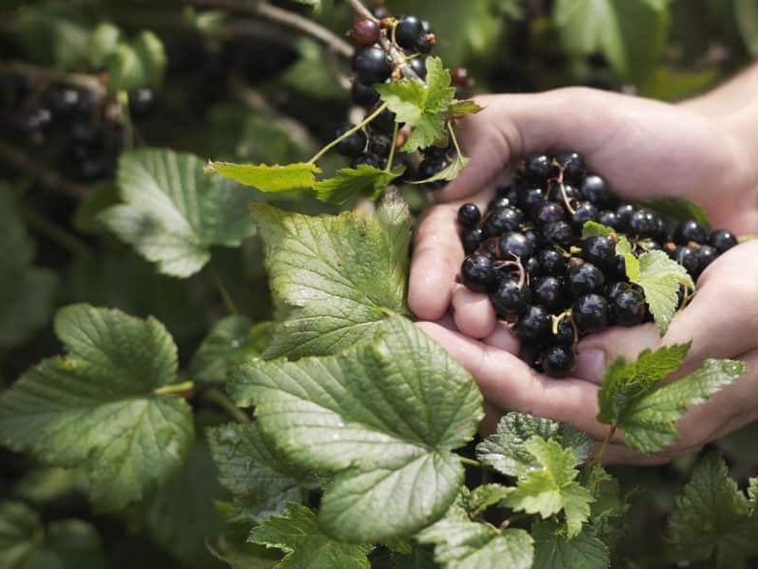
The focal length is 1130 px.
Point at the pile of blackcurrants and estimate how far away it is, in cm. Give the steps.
Location: (567, 260)
Edges: (463, 264), (736, 241)
Apparent span = √((736 − 463)² + (264 − 241)²) = 274 px
Actual span ≈ 12.2 cm
Depth = focal length × actual span ÷ apparent span = 1130 × 12.2 ÷ 274 = 50.3 cm
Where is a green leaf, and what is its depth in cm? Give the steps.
Location: (371, 429)
Edges: (235, 374), (460, 468)
Apparent span = √((460 − 235)² + (468 − 374)²) = 244 px
Actual span ≈ 9.3 cm
Depth = focal length × actual span ÷ apparent span = 1130 × 9.3 ÷ 244 = 43.1 cm
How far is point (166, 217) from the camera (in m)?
0.554
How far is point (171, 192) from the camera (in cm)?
56.2
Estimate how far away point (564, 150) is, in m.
0.558
